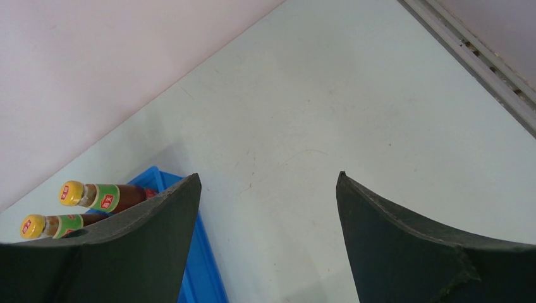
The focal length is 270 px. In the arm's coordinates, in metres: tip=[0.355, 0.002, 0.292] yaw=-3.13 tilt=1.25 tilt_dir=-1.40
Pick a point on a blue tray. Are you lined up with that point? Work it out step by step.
Blue tray: pixel (201, 287)
Going straight down, the gripper lands at: (348, 218)
Error right in the picture ≈ -0.210 m
Error up in the picture ≈ -0.096 m
Picture right, in the arm's axes = (cos(yaw), sin(yaw)) = (cos(-3.13), sin(-3.13)) = (-1.000, -0.012)
Picture up, in the arm's axes = (-sin(yaw), cos(yaw)) = (0.012, -1.000)
Move = error right × picture right + error up × picture up = -0.210 × (-1.000, -0.012) + (-0.096) × (0.012, -1.000) = (0.209, 0.099) m
Target = tip + move = (0.355, 0.002) + (0.209, 0.099) = (0.564, 0.101) m
Length of the move = √(0.209² + 0.099²) = 0.231 m
Lined up (within 0.02 m)? 0.231 ≥ 0.02, so no
